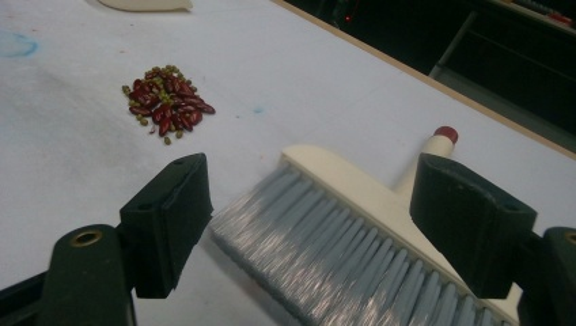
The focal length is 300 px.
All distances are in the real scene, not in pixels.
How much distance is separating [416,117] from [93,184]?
31.1cm

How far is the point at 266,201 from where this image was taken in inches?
6.70

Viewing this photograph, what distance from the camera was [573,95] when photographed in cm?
126.5

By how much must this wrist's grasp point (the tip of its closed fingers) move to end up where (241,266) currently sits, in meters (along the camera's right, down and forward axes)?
(-0.032, 0.045, 0.034)

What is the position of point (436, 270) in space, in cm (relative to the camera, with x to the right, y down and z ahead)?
(7.6, 5.5, 15.0)

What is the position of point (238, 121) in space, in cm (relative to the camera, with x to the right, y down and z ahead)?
(-4.0, -3.3, 23.9)

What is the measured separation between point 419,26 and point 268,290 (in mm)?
1760

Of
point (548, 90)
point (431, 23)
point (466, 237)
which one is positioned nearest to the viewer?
point (466, 237)

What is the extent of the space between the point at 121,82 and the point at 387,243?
23.0 centimetres

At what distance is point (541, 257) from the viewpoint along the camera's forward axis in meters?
0.061

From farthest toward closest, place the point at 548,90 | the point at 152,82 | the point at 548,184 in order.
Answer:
1. the point at 548,90
2. the point at 548,184
3. the point at 152,82

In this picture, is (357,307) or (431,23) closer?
(357,307)

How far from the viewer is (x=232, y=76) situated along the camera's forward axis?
0.948ft

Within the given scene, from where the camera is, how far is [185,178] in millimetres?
80

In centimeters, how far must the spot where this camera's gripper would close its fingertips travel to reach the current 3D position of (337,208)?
7.2

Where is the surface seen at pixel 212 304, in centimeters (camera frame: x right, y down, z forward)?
(-3.5, 6.6, 13.6)

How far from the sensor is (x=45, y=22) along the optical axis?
0.270 m

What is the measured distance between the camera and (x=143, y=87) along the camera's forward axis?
0.763 feet

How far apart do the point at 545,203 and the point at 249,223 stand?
291 millimetres

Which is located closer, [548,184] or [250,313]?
[250,313]

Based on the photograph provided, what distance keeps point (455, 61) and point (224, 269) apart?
1.689 meters

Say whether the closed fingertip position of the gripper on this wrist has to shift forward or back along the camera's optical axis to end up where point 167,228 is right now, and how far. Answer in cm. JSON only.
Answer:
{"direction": "back", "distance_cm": 4.5}

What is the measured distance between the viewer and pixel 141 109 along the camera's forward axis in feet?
0.707

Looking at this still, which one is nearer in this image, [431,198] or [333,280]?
[431,198]

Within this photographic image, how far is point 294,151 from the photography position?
197mm

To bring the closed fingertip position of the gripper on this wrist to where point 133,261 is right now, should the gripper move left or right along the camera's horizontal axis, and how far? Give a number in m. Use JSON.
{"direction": "left", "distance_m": 0.043}

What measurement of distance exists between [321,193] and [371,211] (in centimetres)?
3.1
